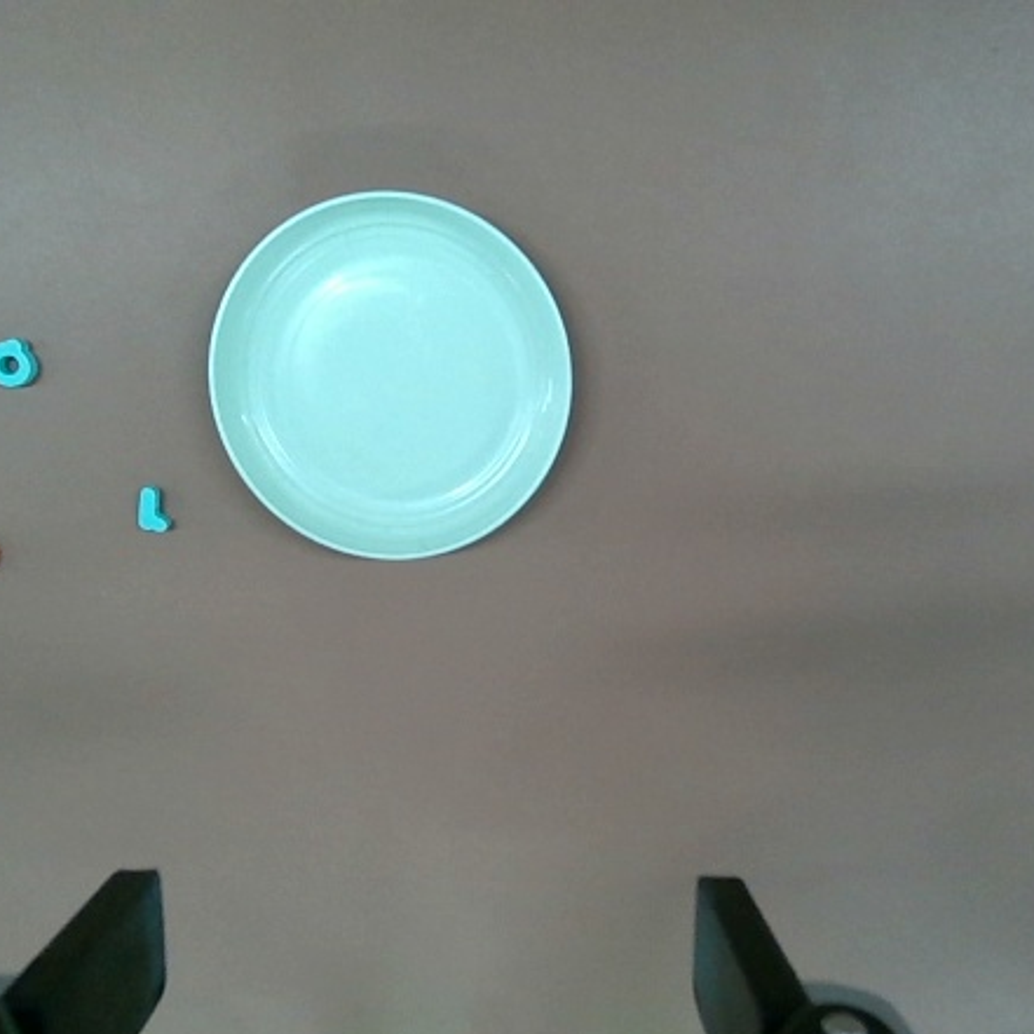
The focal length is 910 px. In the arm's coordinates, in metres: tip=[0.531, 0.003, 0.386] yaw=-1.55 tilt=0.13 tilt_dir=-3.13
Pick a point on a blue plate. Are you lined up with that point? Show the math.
Blue plate: pixel (390, 350)
Spot straight below the gripper: (473, 510)
Error right in the picture ≈ -0.045 m
Error up in the picture ≈ 0.091 m
Picture right, in the arm's axes = (cos(yaw), sin(yaw)) = (cos(-1.55), sin(-1.55)) = (0.021, -1.000)
Picture up, in the arm's axes = (-sin(yaw), cos(yaw)) = (1.000, 0.021)
Move = error right × picture right + error up × picture up = -0.045 × (0.021, -1.000) + 0.091 × (1.000, 0.021) = (0.090, 0.047) m
Target = tip + move = (0.531, 0.003) + (0.090, 0.047) = (0.621, 0.050) m
Distance to move = √(0.090² + 0.047²) = 0.102 m
Lined up (within 0.02 m)? 0.102 ≥ 0.02, so no
